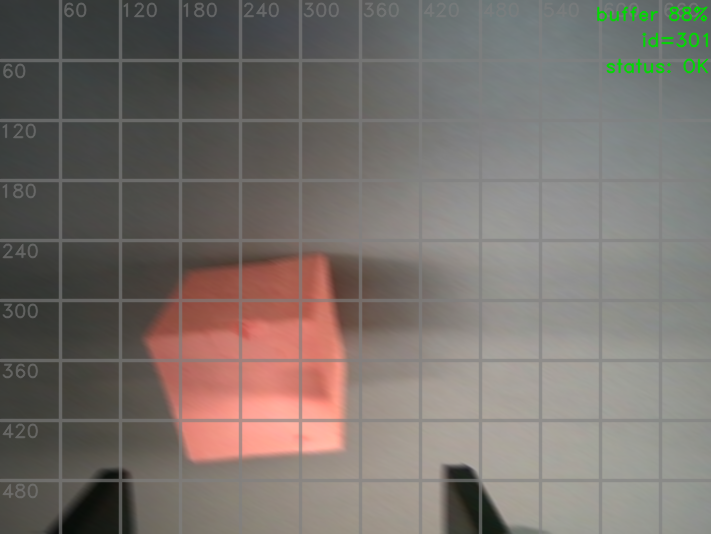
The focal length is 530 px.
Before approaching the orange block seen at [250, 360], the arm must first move 0.016 meters to the left and 0.026 meters up.
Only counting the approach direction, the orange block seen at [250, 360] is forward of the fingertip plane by 0.039 meters.
